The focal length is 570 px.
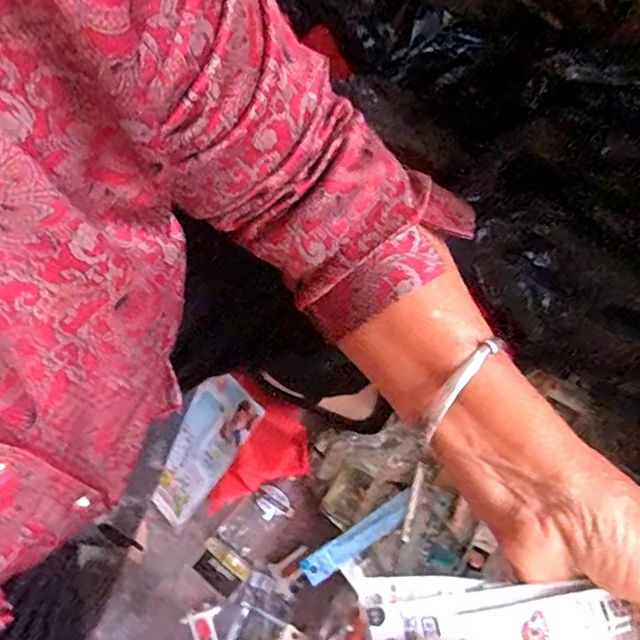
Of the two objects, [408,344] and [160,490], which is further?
[160,490]

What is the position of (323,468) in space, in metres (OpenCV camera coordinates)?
(0.004, 0.175, 0.676)

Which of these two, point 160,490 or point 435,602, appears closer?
point 435,602

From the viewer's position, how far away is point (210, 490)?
0.669m

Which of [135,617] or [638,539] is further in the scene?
[135,617]

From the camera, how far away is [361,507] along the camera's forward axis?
656mm

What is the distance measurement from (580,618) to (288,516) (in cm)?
48.6

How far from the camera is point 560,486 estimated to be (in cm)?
23.4

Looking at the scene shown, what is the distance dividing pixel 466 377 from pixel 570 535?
0.075 meters

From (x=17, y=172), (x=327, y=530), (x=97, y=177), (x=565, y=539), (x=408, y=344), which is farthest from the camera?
(x=327, y=530)

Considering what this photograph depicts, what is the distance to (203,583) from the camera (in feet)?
2.209

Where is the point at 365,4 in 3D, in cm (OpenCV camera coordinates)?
(6.0, -41.2, 74.8)

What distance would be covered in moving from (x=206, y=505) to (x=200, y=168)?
518 mm

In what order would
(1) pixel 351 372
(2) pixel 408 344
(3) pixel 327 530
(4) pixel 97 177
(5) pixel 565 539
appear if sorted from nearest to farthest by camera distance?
(4) pixel 97 177, (5) pixel 565 539, (2) pixel 408 344, (1) pixel 351 372, (3) pixel 327 530

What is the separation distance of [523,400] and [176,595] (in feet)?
1.871

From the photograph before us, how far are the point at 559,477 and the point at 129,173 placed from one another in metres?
0.208

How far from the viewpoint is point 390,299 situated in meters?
0.263

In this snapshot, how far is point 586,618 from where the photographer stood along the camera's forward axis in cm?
24.2

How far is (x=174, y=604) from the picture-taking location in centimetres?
66.6

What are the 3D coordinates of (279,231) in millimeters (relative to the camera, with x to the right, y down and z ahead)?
(-20, -43, 278)

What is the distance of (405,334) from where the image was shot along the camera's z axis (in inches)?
10.43

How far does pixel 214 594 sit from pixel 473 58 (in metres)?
0.714

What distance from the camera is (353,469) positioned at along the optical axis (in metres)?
0.688
